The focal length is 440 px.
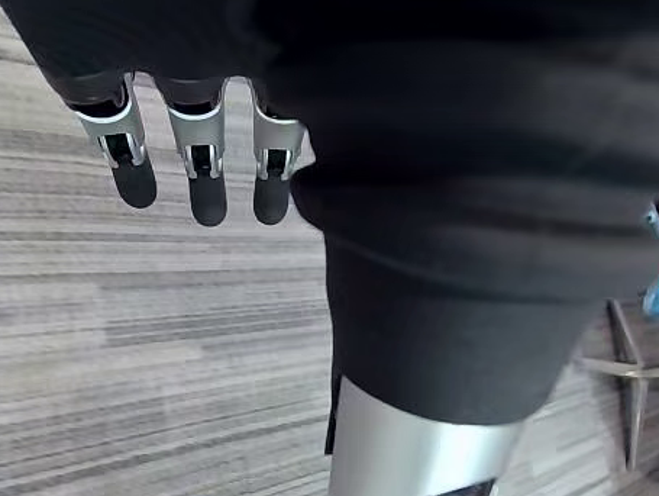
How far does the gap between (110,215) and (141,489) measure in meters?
0.322

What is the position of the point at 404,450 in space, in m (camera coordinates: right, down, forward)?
(0.012, 0.033, 0.072)

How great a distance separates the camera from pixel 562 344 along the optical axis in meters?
0.068

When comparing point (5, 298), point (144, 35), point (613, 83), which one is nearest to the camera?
point (613, 83)

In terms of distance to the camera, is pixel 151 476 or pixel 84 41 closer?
pixel 84 41

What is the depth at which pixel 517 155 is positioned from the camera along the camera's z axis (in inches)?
2.14

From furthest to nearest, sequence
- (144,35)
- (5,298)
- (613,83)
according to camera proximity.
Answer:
(5,298) → (144,35) → (613,83)

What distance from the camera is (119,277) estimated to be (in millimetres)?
504

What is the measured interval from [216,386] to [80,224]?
257 mm

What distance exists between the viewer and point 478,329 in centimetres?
6.3

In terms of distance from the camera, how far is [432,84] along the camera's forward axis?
5.4cm

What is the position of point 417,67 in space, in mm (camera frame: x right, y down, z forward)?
(10, -21, 54)

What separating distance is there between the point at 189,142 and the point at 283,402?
48.5 centimetres

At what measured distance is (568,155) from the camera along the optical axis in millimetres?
54

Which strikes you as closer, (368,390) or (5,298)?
(368,390)

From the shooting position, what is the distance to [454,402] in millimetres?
68

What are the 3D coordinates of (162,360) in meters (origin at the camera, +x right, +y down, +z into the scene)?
(-0.203, 0.137, 0.508)

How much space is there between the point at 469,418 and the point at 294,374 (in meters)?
0.549

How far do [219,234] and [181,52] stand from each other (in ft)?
1.729

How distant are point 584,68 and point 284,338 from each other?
575 millimetres

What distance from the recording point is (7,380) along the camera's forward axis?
16.62 inches

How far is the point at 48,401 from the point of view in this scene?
43.7cm
